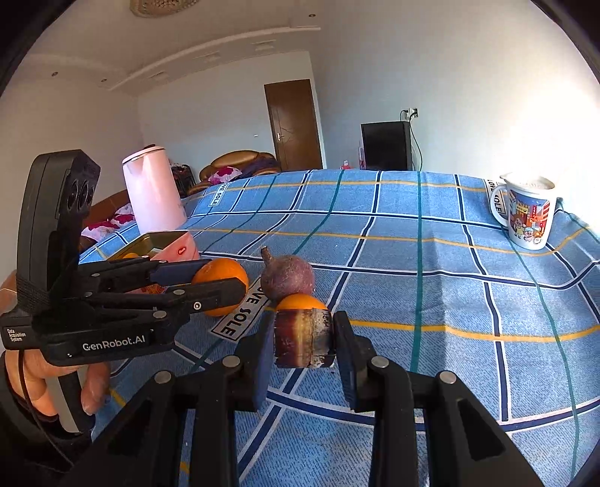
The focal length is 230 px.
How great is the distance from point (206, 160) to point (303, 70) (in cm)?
257.3

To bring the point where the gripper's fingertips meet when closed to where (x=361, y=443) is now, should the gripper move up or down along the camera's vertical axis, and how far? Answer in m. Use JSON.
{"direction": "down", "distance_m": 0.067}

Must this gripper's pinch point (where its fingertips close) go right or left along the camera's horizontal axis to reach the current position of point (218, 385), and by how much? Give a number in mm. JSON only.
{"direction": "left", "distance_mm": 28}

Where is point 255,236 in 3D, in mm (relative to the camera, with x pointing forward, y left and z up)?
(364, 76, 34)

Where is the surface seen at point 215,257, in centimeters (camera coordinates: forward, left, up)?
(32.5, 12.9, 0.0)

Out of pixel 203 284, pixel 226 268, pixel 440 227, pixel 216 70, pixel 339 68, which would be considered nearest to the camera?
pixel 203 284

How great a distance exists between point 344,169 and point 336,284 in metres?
0.307

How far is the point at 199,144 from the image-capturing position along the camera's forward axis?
3.681m

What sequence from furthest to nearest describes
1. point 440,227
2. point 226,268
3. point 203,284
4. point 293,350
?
point 440,227 → point 226,268 → point 203,284 → point 293,350

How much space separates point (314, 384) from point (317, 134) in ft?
15.268

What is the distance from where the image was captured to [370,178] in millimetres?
409

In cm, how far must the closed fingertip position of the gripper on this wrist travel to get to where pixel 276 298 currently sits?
6.7

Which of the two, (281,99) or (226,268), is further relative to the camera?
(281,99)

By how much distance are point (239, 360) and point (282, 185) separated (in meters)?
0.452

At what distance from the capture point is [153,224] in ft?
1.529

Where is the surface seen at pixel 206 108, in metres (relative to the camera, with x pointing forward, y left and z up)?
(3.373, 1.802, 2.795)

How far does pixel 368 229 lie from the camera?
0.326m

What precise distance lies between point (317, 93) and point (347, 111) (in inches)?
65.62

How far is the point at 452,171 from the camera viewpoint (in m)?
1.156

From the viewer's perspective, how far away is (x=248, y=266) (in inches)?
11.34

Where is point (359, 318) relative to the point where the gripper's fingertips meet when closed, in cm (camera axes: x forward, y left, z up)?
(5.5, -4.6, -1.4)

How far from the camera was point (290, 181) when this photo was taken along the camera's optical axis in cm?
48.0

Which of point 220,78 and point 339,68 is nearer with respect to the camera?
point 339,68

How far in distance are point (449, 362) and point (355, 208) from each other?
30.5 cm

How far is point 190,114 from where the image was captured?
334.4 centimetres

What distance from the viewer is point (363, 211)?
37.6 centimetres

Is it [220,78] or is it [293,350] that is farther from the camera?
[220,78]
